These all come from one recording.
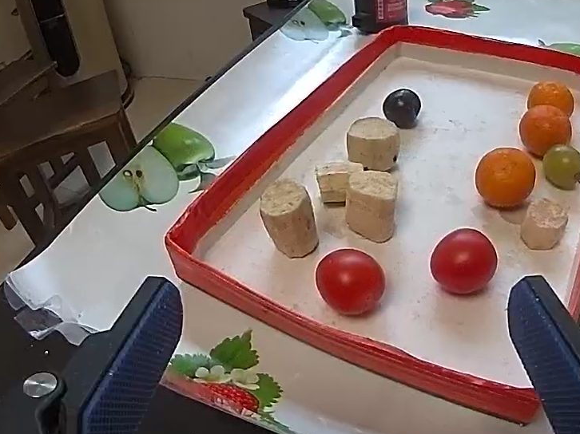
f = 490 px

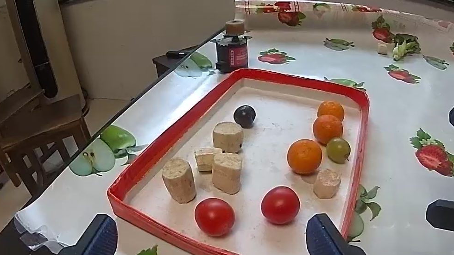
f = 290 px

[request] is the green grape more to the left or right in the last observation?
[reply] Right.
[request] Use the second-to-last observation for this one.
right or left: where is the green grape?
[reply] Right.
